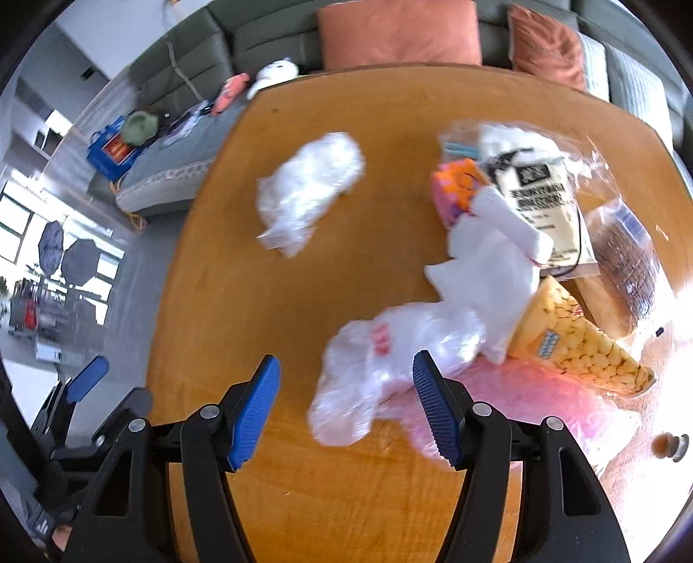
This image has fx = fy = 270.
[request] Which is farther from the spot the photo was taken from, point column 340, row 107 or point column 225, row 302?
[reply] point column 340, row 107
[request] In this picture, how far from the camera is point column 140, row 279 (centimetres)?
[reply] 132
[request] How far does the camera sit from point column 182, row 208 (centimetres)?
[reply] 110
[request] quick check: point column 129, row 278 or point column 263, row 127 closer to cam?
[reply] point column 263, row 127
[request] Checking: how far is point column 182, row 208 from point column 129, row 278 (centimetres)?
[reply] 80
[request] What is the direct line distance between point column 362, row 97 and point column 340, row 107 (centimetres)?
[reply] 3
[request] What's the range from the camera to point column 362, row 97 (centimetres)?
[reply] 27
